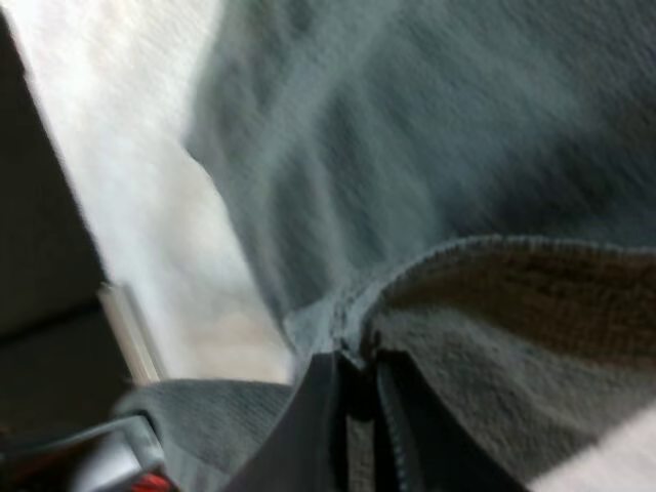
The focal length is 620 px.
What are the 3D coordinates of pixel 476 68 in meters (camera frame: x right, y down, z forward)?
(0.040, -0.054, 0.180)

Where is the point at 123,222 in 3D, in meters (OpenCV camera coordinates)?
(-0.186, -0.029, 0.552)

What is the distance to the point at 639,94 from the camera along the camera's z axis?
0.483 ft

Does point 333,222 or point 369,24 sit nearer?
point 369,24

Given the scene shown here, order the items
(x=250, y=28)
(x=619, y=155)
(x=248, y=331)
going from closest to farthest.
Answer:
(x=619, y=155), (x=250, y=28), (x=248, y=331)

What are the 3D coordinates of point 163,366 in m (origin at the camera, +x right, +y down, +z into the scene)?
(-0.169, 0.109, 0.618)

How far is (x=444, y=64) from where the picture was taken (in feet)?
0.621

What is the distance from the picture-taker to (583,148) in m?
0.161

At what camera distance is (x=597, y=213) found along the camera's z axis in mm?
164

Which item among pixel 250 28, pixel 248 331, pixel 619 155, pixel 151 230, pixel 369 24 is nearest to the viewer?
pixel 619 155

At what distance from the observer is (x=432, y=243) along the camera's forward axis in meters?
0.222

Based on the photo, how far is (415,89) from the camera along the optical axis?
20.3 cm

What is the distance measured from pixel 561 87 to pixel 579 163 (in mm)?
20

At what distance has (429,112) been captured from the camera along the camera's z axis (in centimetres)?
20.1

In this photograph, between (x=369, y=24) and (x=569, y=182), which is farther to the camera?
(x=369, y=24)

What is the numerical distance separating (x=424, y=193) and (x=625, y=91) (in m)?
0.079

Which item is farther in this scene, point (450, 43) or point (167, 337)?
point (167, 337)

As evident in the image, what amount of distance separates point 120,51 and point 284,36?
0.199 m

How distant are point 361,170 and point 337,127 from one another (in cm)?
2.0

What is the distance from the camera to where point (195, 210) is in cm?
40.5

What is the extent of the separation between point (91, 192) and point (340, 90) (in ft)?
1.439

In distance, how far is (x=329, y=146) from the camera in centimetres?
25.4

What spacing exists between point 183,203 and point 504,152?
0.281 meters
